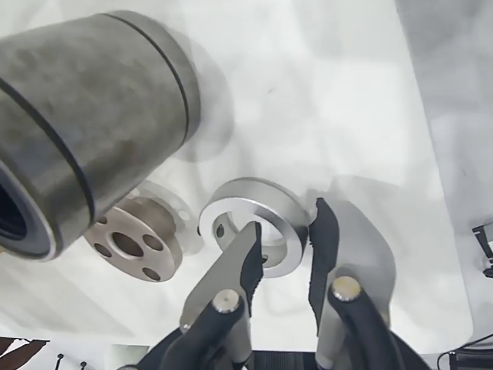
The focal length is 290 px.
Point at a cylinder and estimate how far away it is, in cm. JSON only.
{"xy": [62, 115], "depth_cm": 6.2}
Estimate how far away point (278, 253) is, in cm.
13.4
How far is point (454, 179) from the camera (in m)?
0.70
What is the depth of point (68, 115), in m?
0.06
